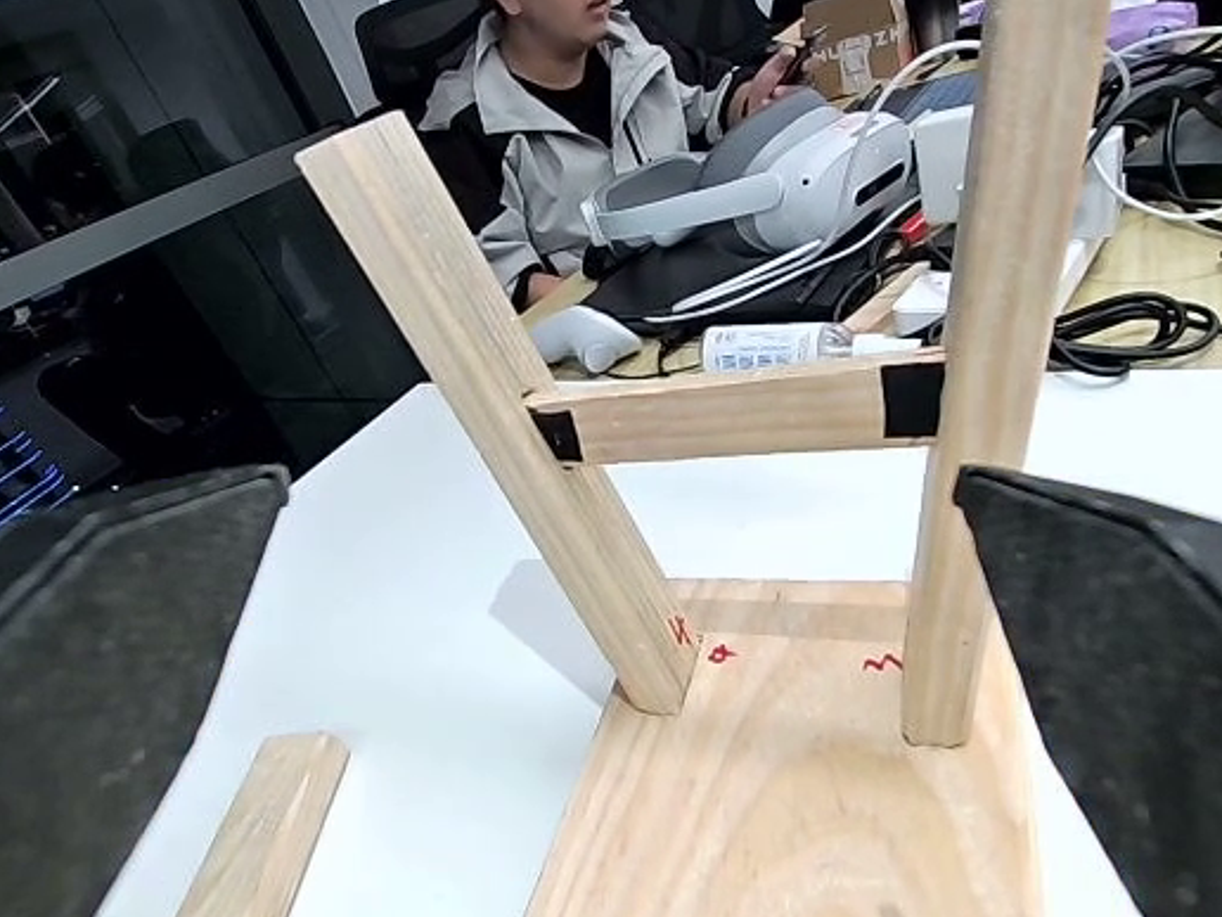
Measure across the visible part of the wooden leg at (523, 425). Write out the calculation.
True size: about 21.3 cm
Opposite edges: (346, 132), (685, 691)
Size in pixels = sqrt((685 - 346)^2 + (691 - 132)^2) = 654 px
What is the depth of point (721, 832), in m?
0.217
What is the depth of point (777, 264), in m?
0.555
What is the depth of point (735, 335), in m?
0.489
